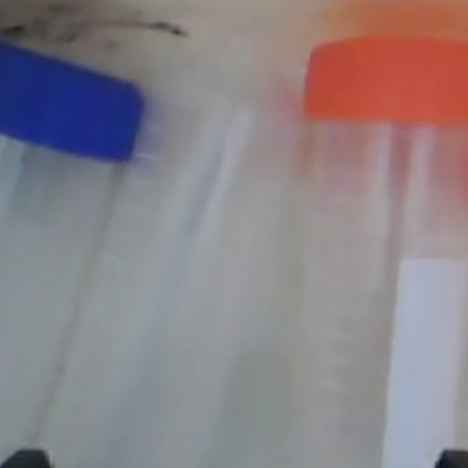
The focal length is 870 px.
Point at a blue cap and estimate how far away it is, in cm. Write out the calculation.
Pixel: (22, 95)
Endpoints: (24, 140), (51, 59)
Size in pixels = sqrt((51 - 24)^2 + (140 - 59)^2) = 85 px
Physical size ≈ 1.4 cm
Depth = focal length * physical size / size in pixels = 870 * 1.4 / 85 = 14.3 cm
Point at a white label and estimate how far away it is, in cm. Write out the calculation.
Pixel: (427, 331)
Endpoints: (389, 387), (456, 393)
Size in pixels = sqrt((456 - 389)^2 + (393 - 387)^2) = 67 px
Physical size ≈ 1.3 cm
Depth = focal length * physical size / size in pixels = 870 * 1.3 / 67 = 16.9 cm
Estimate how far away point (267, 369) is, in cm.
17.3
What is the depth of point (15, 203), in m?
0.169
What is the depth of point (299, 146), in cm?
16.6
